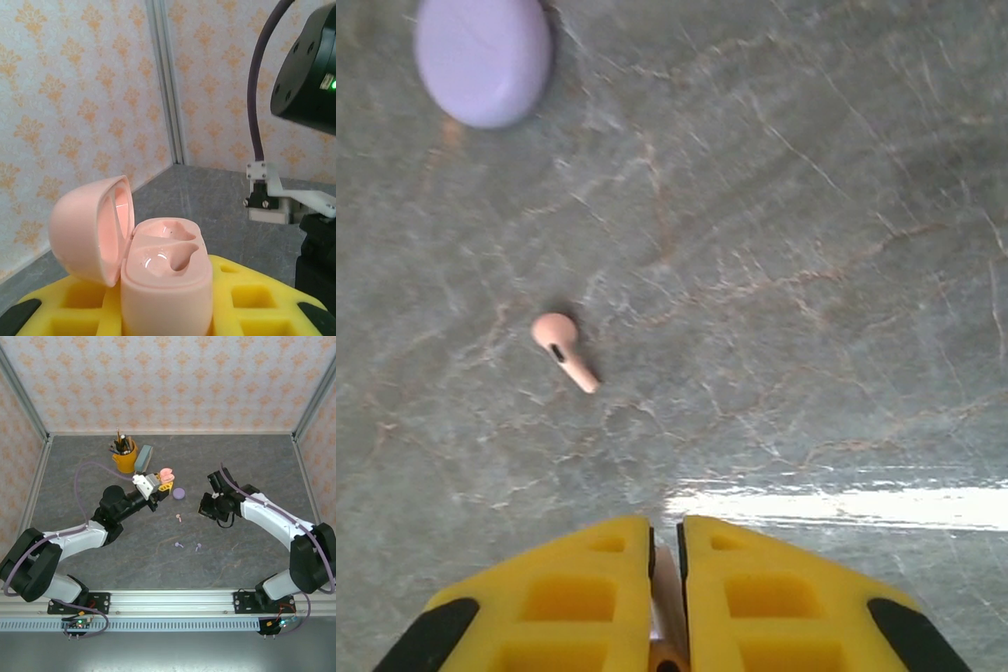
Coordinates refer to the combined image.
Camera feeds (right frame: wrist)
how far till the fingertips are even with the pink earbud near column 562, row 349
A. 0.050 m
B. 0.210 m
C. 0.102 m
C. 0.102 m
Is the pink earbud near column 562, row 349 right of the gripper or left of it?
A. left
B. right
A. left
